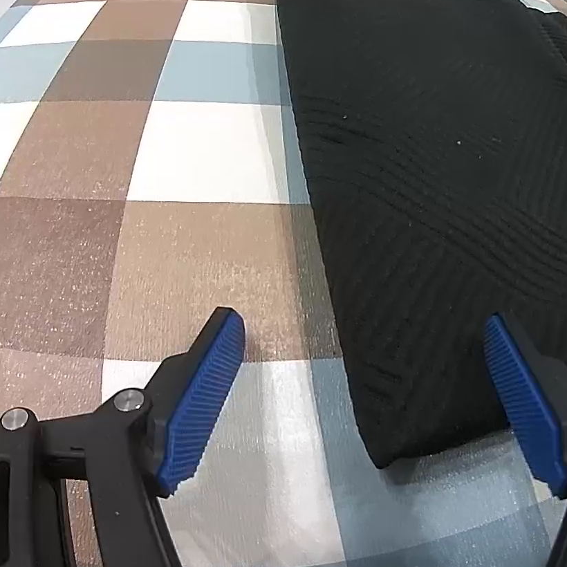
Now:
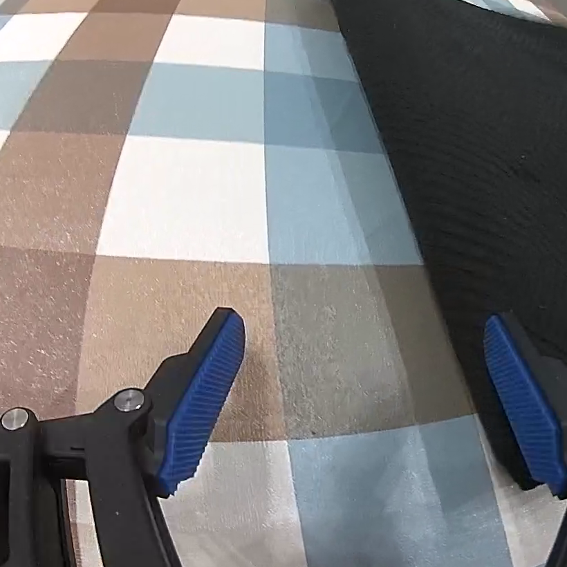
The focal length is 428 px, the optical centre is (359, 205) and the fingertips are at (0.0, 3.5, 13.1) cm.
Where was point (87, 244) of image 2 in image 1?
[118, 191]
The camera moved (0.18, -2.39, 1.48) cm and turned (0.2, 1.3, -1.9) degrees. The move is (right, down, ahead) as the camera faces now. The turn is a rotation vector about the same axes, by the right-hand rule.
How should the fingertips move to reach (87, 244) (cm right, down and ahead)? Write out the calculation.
In image 1: (118, 191)
Lens distortion: too large to triangulate
Estimated depth ≈ 14.2 cm
Right of the camera ≈ -10.6 cm
Down from the camera ≈ 1.5 cm
Offset = (right, down, depth) − fingertips = (-10.6, 1.5, 14.2) − (0.0, 3.5, 13.1) = (-10.6, -2.0, 1.1) cm
Between the fingers? no
